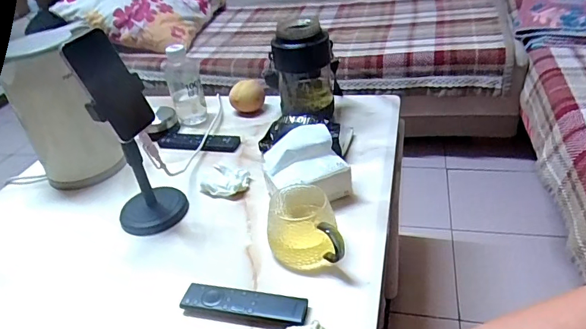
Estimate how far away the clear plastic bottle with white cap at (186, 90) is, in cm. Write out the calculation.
Edge pixels: (176, 44), (192, 126)
Actual size ≈ 18.1 cm
Apparent size = sqrt((192 - 176)^2 + (126 - 44)^2) = 84 px
Focal length ≈ 440 px
Depth = focal length * actual size / apparent size = 440 * 18.1 / 84 = 94.8 cm
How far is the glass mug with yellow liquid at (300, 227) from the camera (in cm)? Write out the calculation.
Edge pixels: (305, 184), (305, 270)
Actual size ≈ 11.8 cm
Apparent size = 270 - 184 = 86 px
Depth = focal length * actual size / apparent size = 440 * 11.8 / 86 = 60.4 cm
